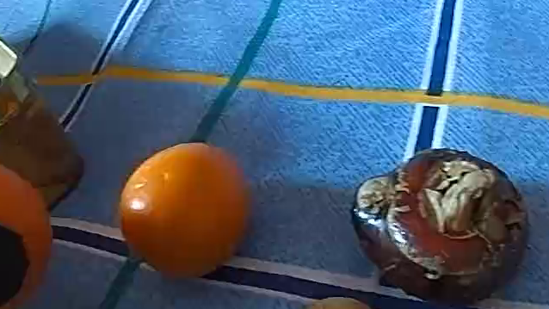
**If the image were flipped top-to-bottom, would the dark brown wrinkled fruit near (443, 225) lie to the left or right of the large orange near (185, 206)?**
Right

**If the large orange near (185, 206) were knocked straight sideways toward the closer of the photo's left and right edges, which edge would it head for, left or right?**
Left

